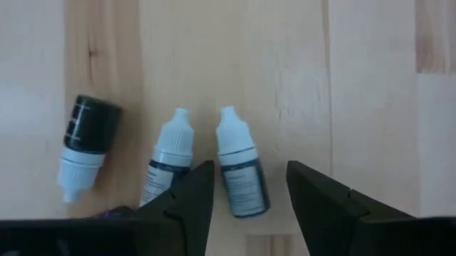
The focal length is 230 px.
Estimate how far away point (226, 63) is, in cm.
11.6
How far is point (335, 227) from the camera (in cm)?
6.7
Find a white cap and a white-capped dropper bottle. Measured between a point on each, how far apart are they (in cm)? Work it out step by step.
White cap: pixel (235, 139), depth ≈ 9.8 cm
White-capped dropper bottle: pixel (169, 163), depth ≈ 9.8 cm
Difference across the image ≈ 3.0 cm
Depth difference = 9.8 - 9.8 = 0.0 cm
Straight-line distance = sqrt(difference across the image^2 + depth difference^2) = sqrt(3.0^2 + 0.0^2) = 3.0 cm
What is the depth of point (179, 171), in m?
0.099
